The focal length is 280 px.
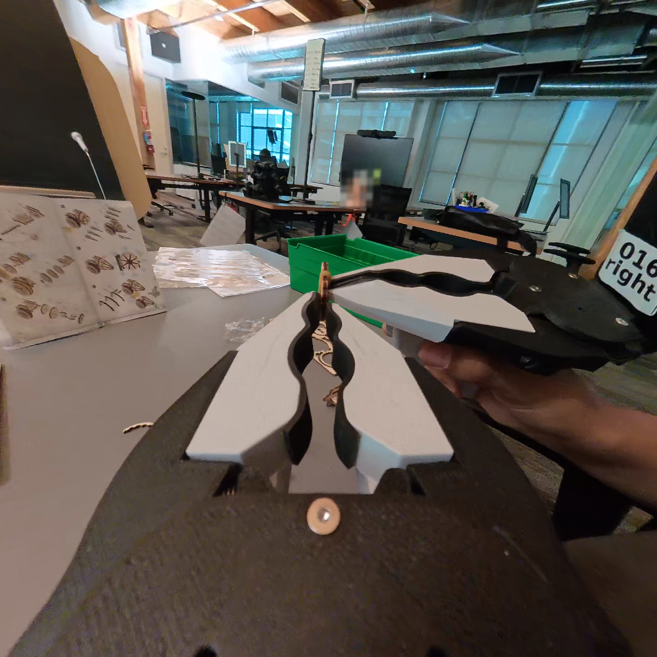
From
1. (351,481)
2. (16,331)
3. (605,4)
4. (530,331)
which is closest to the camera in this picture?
(530,331)

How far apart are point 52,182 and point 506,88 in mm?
6799

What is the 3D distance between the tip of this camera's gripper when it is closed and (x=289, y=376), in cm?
7.4

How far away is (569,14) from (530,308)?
199.65 inches

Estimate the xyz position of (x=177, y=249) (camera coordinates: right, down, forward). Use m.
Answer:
(-0.391, -0.204, 0.714)

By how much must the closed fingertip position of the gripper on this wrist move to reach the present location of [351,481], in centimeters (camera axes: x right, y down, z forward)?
(2.0, 14.4, 8.0)

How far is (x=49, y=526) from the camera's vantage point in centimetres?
17.6

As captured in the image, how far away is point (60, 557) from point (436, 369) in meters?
0.25

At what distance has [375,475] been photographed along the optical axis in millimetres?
73

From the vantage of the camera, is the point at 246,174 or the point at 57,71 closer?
the point at 57,71

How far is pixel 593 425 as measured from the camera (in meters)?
0.16

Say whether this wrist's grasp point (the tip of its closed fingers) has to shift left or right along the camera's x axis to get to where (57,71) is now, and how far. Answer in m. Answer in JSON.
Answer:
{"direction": "left", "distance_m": 0.350}

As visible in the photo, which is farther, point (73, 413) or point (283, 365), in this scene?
point (73, 413)

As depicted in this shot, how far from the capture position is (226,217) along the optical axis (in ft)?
8.64

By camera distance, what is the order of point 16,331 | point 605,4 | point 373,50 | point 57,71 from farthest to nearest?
1. point 373,50
2. point 605,4
3. point 57,71
4. point 16,331

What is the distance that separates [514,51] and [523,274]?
562.3cm

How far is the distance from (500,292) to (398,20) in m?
5.53

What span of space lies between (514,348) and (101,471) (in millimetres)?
289

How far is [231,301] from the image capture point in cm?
50.0

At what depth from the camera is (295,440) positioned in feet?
0.23

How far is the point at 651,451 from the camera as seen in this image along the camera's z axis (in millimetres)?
163

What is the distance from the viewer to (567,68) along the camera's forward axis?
4293 millimetres

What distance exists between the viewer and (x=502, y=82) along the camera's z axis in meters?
4.72

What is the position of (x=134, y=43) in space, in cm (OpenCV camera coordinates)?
(-335.3, -492.1, 476.7)

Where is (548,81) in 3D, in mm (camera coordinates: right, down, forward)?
(3511, -3949, 4402)

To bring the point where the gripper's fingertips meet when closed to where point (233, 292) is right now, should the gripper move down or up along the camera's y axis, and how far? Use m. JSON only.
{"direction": "up", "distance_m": 0.055}

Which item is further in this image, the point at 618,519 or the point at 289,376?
the point at 618,519
